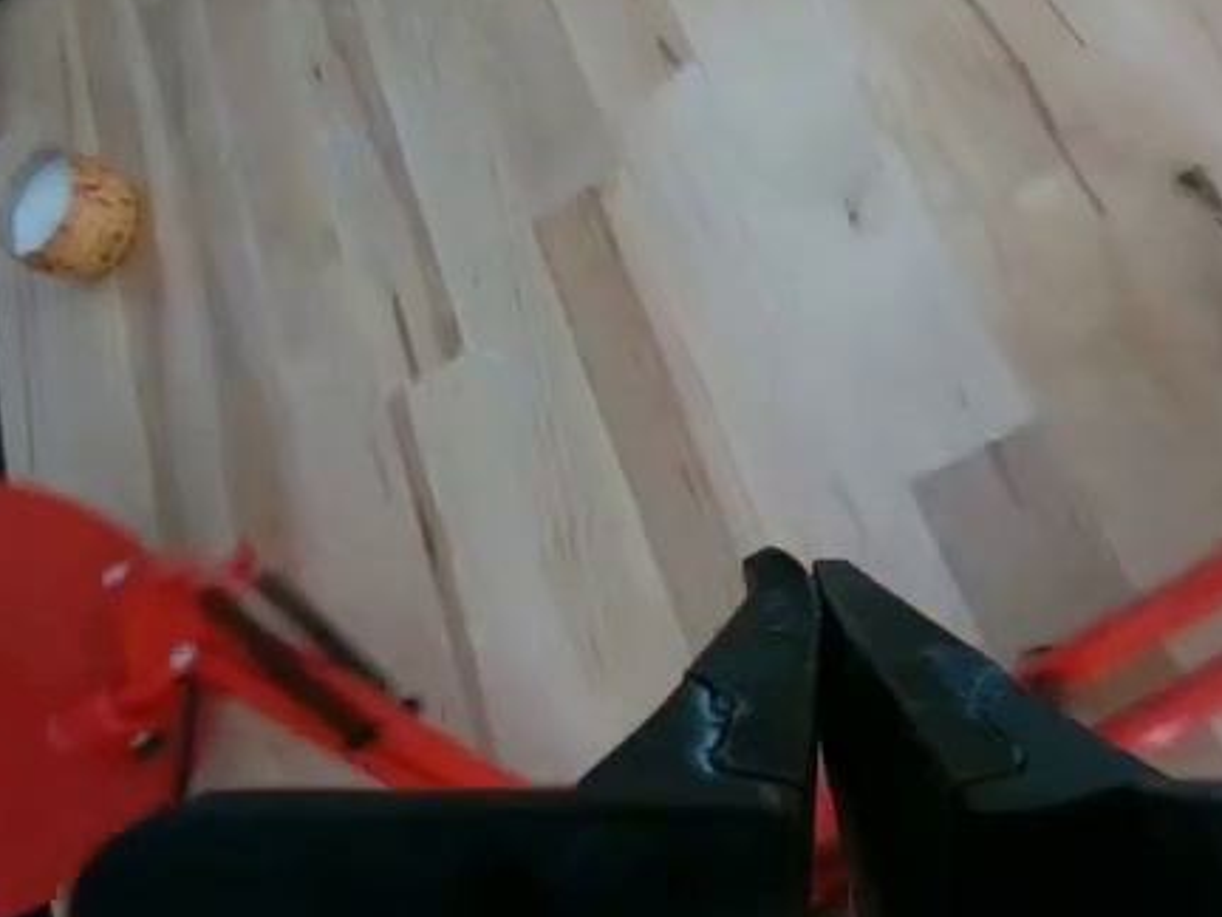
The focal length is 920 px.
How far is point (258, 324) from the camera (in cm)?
40.6
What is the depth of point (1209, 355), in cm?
25.4
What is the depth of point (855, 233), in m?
0.30
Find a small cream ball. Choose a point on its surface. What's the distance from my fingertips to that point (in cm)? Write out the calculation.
Where the fingertips would meet: at (819, 600), depth ≈ 10.9 cm
Small cream ball: at (72, 213), depth ≈ 42.6 cm
Ahead = object depth − fingertip depth = 42.6 − 10.9 = 31.7 cm
Right of the fingertips ≈ -32.1 cm
Down from the fingertips ≈ -12.8 cm
Distance = √(ahead² + right² + down²) = √(31.7² + (-32.1)² + (-12.8)²) = 46.9 cm
